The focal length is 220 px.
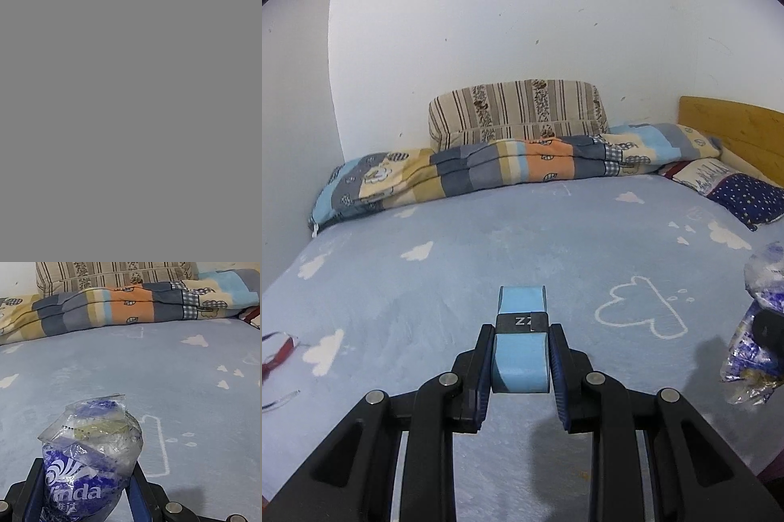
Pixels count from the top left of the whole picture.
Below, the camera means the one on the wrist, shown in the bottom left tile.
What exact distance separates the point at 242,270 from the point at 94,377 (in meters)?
0.835

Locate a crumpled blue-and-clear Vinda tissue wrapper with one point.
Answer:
[88, 463]

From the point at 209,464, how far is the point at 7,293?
1.321 meters

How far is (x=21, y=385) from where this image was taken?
1.684ft

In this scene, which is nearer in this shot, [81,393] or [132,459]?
[132,459]

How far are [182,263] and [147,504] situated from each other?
104.6 cm

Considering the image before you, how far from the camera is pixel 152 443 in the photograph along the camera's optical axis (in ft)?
1.064

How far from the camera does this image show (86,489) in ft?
0.305

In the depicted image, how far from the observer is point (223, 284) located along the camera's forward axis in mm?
768

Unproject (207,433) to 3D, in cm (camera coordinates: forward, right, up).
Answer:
(33.2, 12.5, -6.2)

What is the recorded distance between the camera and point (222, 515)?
0.708 feet

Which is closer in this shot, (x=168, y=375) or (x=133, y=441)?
(x=133, y=441)

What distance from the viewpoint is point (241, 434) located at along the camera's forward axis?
12.66 inches

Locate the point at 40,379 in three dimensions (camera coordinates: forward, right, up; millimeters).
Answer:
(533, -227, 34)

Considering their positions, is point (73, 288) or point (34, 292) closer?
point (73, 288)

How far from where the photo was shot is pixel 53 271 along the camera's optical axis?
90.3 centimetres

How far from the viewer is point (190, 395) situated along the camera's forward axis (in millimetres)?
420

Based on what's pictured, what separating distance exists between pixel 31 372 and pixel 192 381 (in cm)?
42.5
